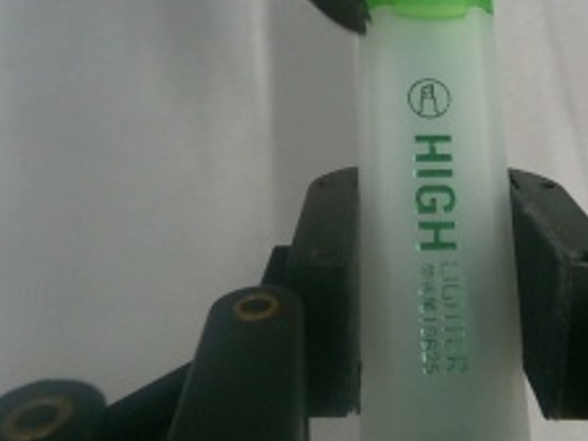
Question: Need the closer of the spot at pixel (265, 69) and the spot at pixel (346, 183) to the camera. Tell me briefly.
Answer: Closer: the spot at pixel (346, 183)

Question: From the camera, how far is the spot at pixel (283, 160)? (Unit: cm) Tell me briefly.
Answer: Its depth is about 15.4 centimetres.

Question: Length of the straight line joining the spot at pixel (265, 69) and the spot at pixel (260, 90)? (Unit: cm) Tell me briefly.
Answer: Close to 0.7 centimetres.

Question: What distance separates the spot at pixel (260, 90) from the camera? (Unit: cm) Tell me briefly.
Answer: Maybe 15.9 centimetres.

Question: Depth reading at the spot at pixel (226, 142)? (Unit: cm) Tell me briefly.
Answer: It's roughly 15.5 centimetres from the lens.

Question: what is distance of the spot at pixel (98, 105) to the camera
(Unit: cm) Tell me briefly.
Answer: Close to 15.8 centimetres.

